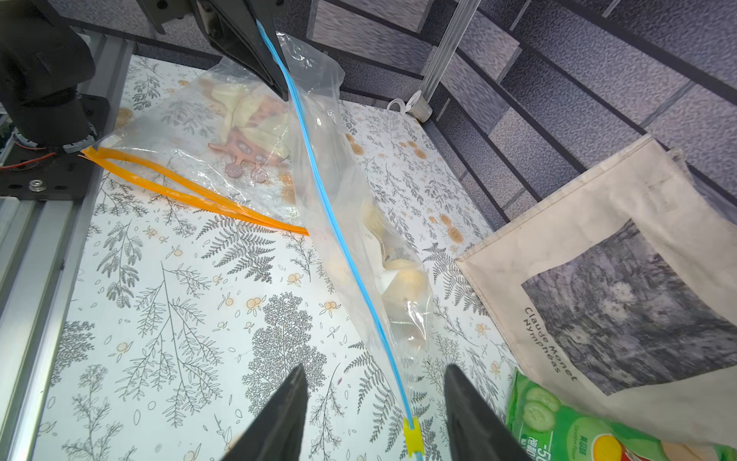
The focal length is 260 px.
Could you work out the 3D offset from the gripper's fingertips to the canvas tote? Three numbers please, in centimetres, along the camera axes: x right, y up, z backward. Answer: 28.3, -0.5, -22.2
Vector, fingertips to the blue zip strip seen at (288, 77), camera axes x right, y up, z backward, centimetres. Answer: -6.3, 15.7, -9.5
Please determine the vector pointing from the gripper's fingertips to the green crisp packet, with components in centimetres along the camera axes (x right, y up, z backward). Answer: 21.1, -16.6, -20.0
